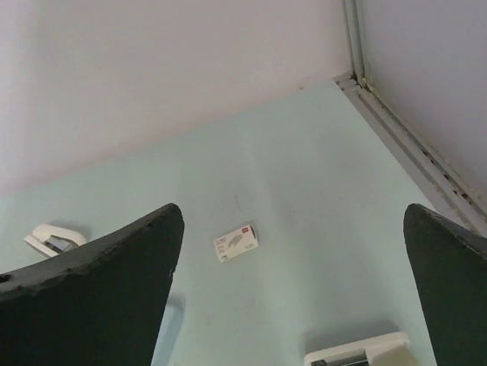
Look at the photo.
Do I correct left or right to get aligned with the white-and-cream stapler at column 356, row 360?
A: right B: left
A
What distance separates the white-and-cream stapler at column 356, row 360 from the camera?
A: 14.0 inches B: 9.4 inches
A
